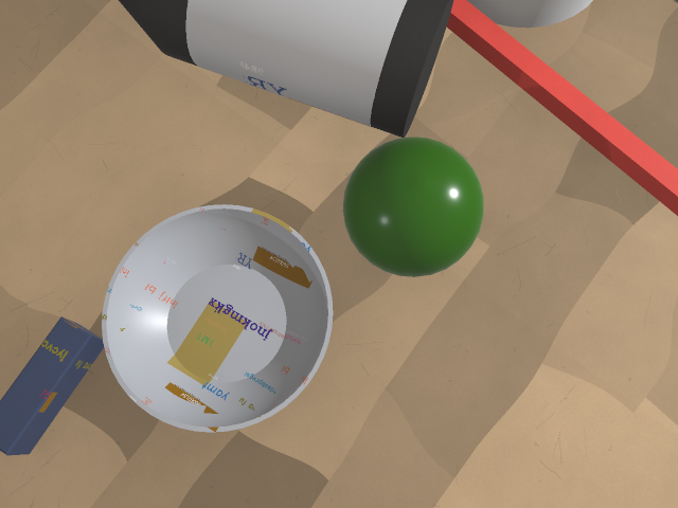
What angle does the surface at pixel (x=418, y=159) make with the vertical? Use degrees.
70 deg.
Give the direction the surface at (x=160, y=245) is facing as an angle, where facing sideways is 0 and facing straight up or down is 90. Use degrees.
36 deg.
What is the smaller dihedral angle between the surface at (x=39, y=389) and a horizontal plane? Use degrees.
0 deg.
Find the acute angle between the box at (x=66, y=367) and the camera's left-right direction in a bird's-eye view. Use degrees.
59 deg.
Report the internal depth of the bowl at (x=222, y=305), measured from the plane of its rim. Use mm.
21 mm.
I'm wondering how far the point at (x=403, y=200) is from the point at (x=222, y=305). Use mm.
92 mm.
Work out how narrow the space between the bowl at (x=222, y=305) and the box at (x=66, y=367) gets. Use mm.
9 mm.
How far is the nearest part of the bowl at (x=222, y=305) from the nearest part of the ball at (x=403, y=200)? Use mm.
15 mm.
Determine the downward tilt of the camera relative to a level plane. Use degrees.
74 deg.
